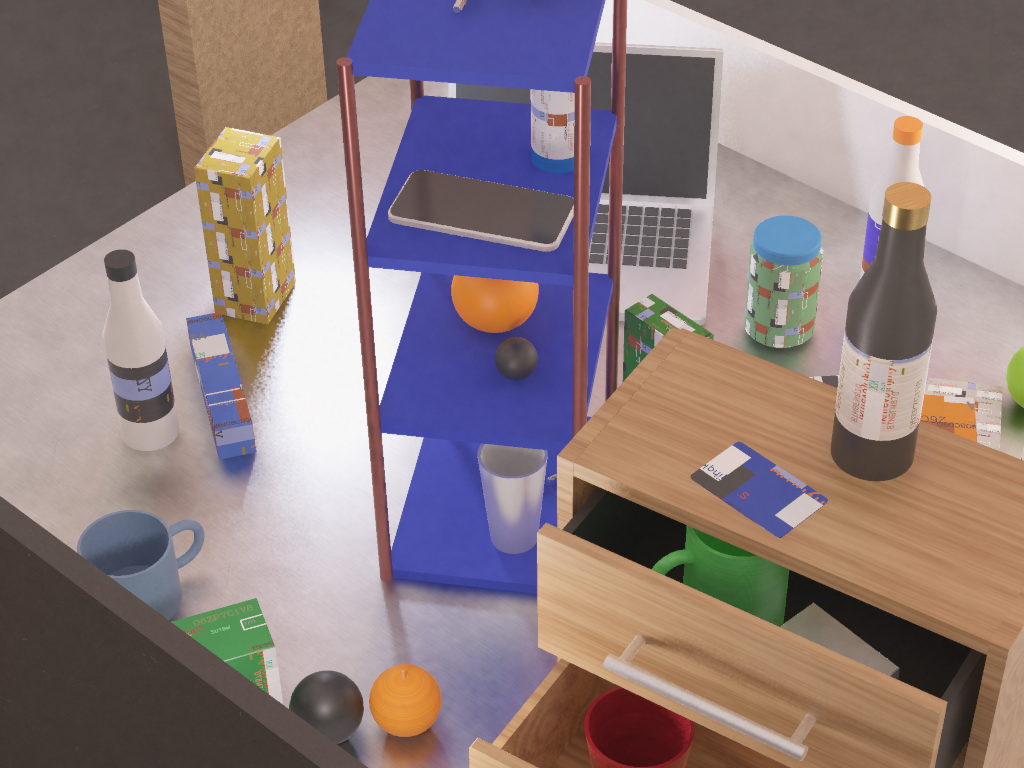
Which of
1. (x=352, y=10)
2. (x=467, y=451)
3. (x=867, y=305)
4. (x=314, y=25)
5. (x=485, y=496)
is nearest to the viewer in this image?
(x=867, y=305)

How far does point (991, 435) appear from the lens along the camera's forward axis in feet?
6.94

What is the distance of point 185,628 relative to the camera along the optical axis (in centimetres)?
185.1

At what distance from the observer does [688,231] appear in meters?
2.38

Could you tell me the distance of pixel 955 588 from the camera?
1.39 meters

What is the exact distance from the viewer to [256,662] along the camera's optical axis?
6.031 feet

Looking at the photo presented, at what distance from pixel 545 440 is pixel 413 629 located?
0.24 meters

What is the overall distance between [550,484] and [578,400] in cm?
29.3

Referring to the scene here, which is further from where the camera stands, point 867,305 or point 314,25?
point 314,25

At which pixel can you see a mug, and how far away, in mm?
(139,550), 2000 mm

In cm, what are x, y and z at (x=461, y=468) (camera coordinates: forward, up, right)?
(209.7, -8.6, -5.1)

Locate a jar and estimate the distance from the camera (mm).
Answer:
[783, 281], 2177 mm

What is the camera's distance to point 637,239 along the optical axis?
2373 millimetres

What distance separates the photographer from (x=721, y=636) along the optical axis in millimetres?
1412

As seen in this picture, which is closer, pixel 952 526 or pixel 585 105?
pixel 952 526

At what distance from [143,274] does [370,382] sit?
624 mm

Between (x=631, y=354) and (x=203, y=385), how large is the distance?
0.45 metres

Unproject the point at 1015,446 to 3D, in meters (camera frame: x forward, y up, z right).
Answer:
(2.126, -0.065, 0.520)

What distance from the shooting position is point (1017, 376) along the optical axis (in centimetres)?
213.1
